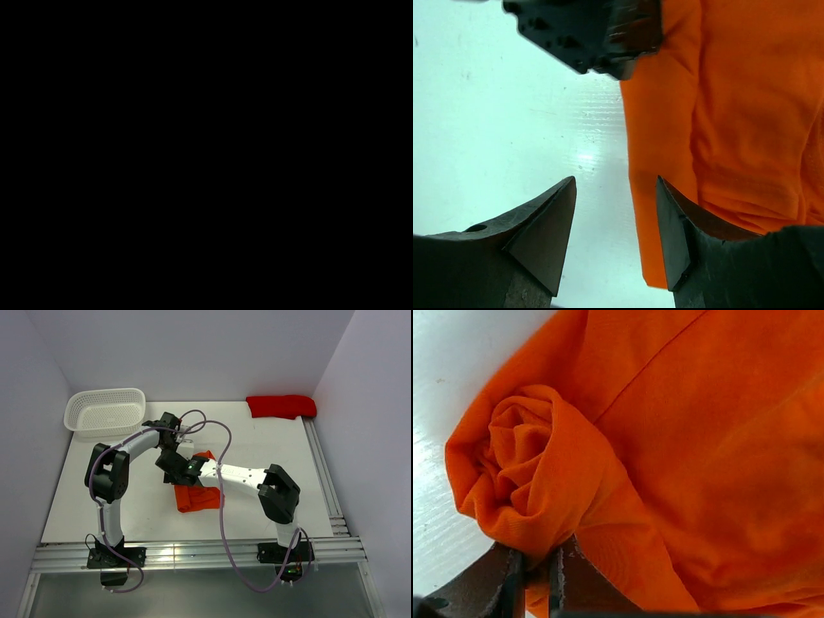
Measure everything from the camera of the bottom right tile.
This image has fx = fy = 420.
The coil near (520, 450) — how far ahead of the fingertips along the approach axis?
1.0 cm.

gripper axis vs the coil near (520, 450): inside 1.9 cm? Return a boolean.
False

